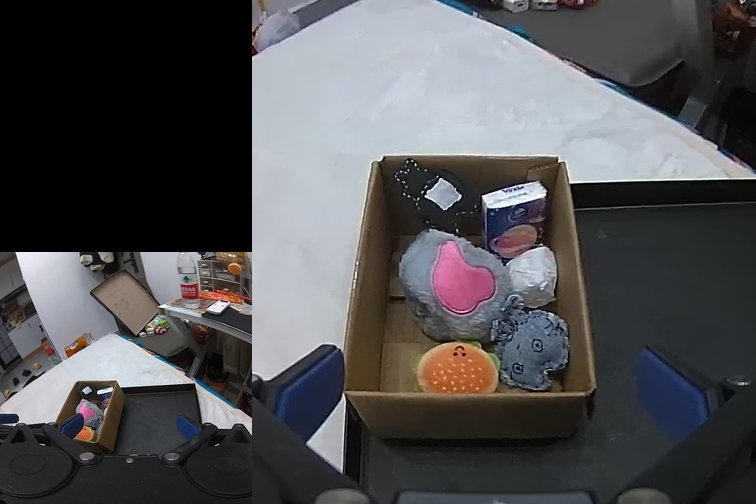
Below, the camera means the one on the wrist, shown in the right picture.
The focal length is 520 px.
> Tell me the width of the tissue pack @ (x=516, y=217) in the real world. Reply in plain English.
My estimate is 5.1 centimetres.
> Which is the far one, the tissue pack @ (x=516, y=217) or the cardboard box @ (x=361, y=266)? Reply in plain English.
The tissue pack is more distant.
